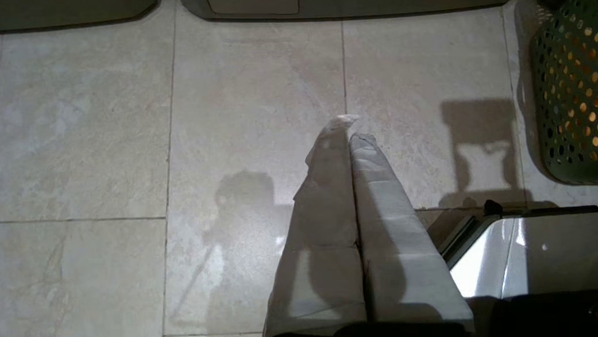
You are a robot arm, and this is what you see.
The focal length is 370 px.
How do point (119, 153) and point (531, 291) compare, which is closer to the camera? Return JSON. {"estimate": "point (531, 291)"}
So how far away from us is point (162, 100) in this picture in centimeters? Return JSON. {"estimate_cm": 71.0}
How far is point (558, 152) from where the picture was taken in centimeters? Return JSON. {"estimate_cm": 62.4}
